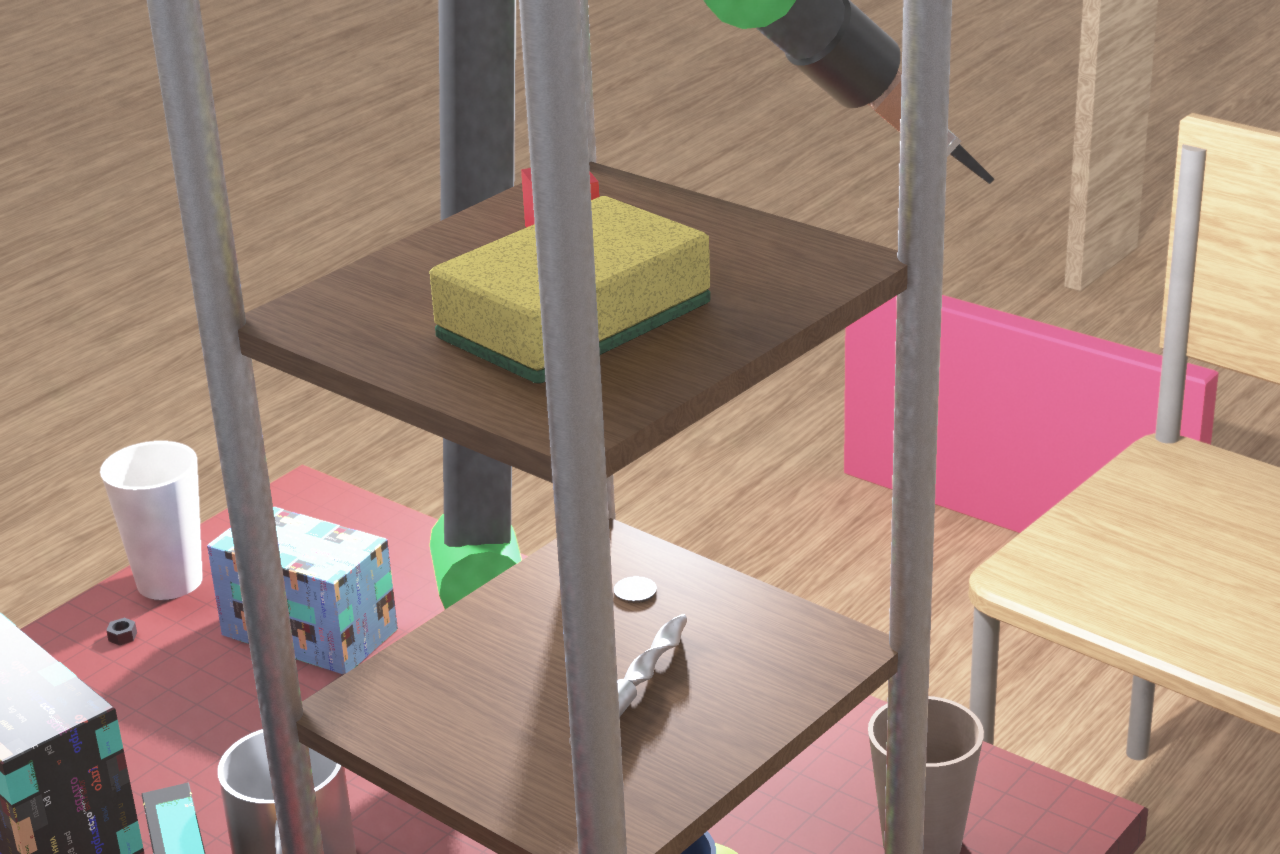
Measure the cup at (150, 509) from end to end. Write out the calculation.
True span ≈ 12.1 cm
Edges: (147, 442), (155, 598)
Span in pixels = sqrt((155 - 147)^2 + (598 - 442)^2) = 156 px
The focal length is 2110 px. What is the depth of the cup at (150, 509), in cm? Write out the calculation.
Depth = focal length * true span / span in pixels = 2110 * 12.1 / 156 = 163.7 cm
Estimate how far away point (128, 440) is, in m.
3.477
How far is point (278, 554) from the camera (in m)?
1.045
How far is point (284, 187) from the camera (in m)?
4.395
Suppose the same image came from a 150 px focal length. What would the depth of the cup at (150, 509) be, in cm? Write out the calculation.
Depth = focal length * true span / span in pixels = 150 * 12.1 / 156 = 11.6 cm
